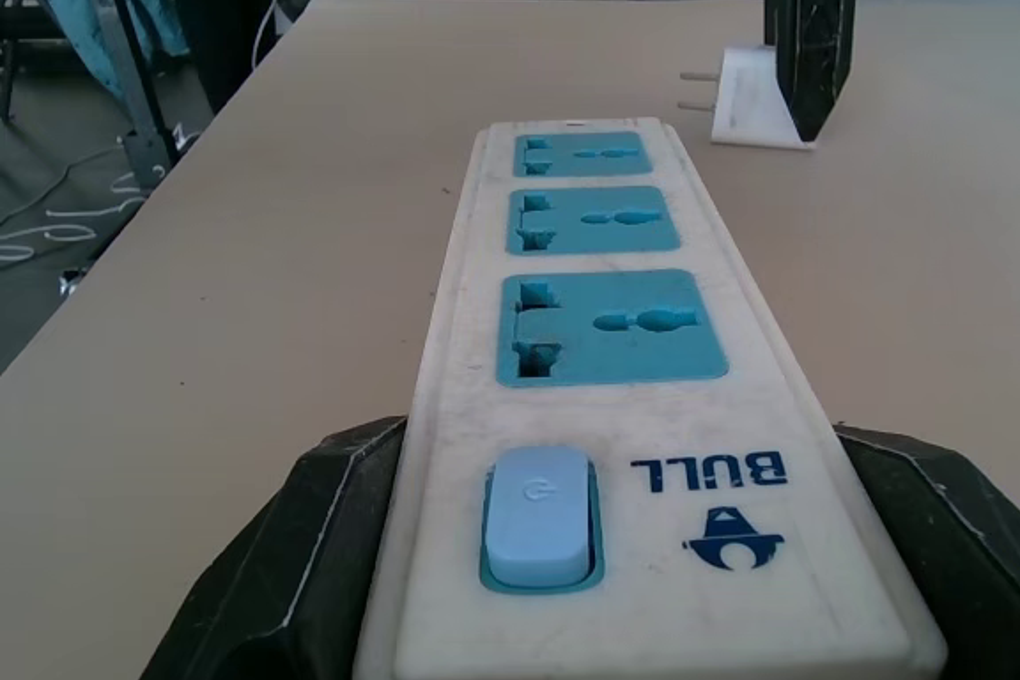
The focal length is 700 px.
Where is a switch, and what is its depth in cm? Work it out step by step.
Location: (537, 533)
Opposite edges: (486, 517), (588, 517)
Span in pixels = 588 - 486 = 102 px
Actual span ≈ 1.1 cm
Distance = focal length · actual span / span in pixels = 700 · 1.1 / 102 = 7.5 cm
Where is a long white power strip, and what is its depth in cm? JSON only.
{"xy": [679, 578], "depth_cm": 6.9}
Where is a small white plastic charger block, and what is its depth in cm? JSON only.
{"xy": [749, 117], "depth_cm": 27.7}
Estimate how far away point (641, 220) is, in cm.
14.5
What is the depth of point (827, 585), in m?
0.068
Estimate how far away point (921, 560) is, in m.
0.070
